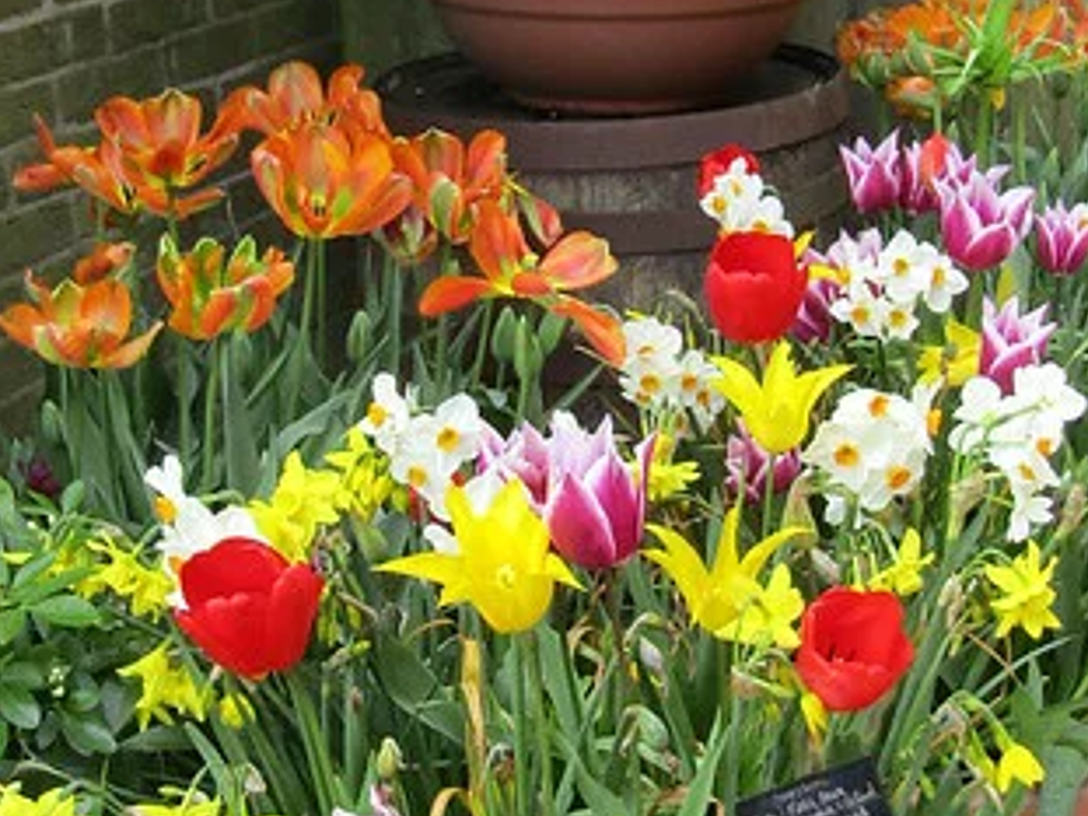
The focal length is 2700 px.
Need depth of the wooden barrel at <648, 159> from the camera. A rough figure will do. ~2.7 metres.
